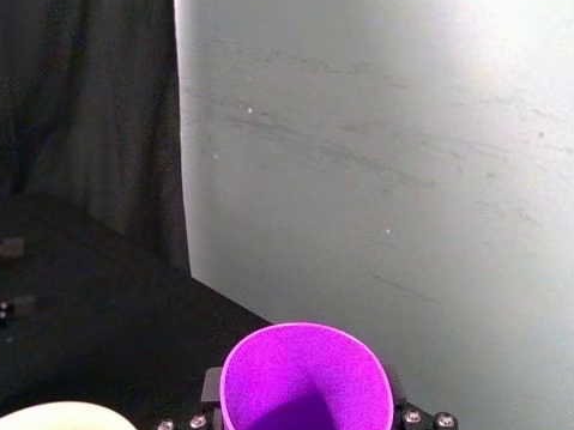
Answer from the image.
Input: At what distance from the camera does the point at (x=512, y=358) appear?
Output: 72.3 centimetres.
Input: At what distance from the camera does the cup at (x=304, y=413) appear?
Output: 16.7 centimetres.
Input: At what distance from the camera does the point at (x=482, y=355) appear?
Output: 75.1 centimetres.
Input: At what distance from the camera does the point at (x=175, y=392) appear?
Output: 47.6 centimetres.
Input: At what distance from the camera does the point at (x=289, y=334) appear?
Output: 15.8 centimetres.
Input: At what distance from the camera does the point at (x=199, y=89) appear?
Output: 97.2 centimetres.
